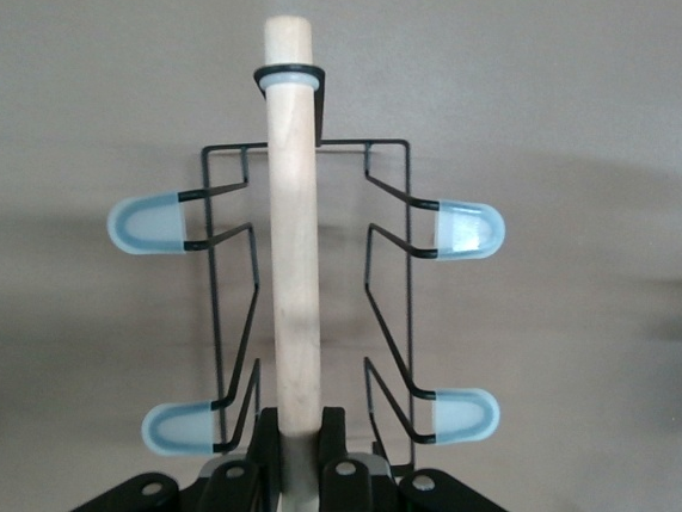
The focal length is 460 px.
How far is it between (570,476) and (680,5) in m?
0.41

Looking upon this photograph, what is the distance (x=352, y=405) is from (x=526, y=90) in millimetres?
282

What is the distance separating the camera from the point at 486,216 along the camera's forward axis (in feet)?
0.50

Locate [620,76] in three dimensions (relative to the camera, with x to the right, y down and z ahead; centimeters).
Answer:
(22.0, -14.1, 36.6)

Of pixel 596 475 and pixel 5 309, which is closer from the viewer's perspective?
pixel 5 309

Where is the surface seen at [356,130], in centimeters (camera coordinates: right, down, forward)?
(1.1, -9.1, 33.8)

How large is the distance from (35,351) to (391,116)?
311 millimetres

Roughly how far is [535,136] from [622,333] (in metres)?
0.20

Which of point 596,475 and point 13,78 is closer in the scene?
point 13,78

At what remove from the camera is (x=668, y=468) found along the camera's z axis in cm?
46.1

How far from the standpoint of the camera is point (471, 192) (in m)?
0.36

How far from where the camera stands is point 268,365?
1.169 feet

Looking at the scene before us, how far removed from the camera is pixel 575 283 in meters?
0.40

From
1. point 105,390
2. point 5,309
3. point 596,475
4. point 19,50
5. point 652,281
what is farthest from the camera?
point 596,475

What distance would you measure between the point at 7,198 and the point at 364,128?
0.822ft

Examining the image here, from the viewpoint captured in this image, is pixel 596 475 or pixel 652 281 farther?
pixel 596 475

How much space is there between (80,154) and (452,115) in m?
0.27

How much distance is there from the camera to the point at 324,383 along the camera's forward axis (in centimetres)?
37.2

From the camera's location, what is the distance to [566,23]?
0.35 m

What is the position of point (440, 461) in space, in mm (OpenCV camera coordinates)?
(88, 183, 412)

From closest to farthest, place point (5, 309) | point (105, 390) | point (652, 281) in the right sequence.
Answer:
point (5, 309) → point (105, 390) → point (652, 281)

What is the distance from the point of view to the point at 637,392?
434 millimetres

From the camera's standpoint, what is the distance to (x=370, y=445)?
386mm
